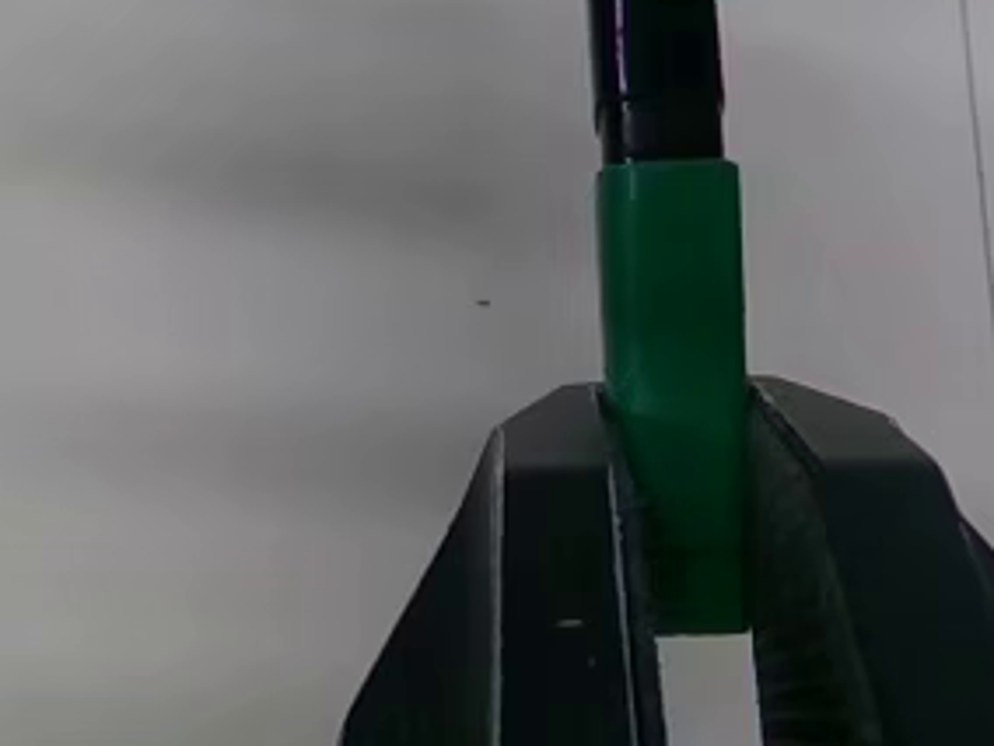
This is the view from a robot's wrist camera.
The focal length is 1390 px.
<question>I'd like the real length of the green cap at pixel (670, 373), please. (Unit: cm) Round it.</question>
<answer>3</answer>
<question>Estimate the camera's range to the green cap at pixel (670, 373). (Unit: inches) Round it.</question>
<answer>4</answer>
